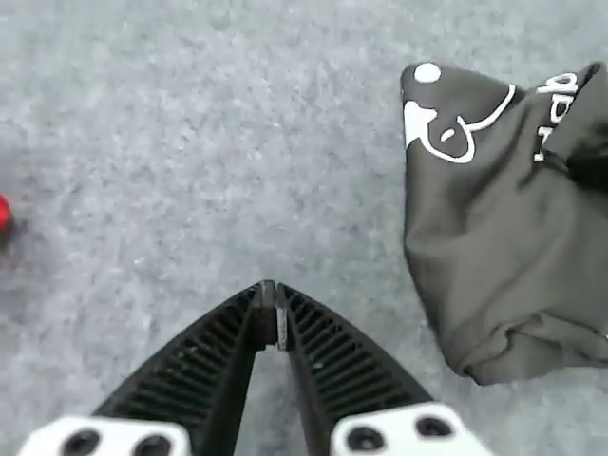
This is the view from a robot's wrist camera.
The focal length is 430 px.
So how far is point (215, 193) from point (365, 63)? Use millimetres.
It's about 112mm.
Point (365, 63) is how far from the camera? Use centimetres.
I'd say 23.2cm.
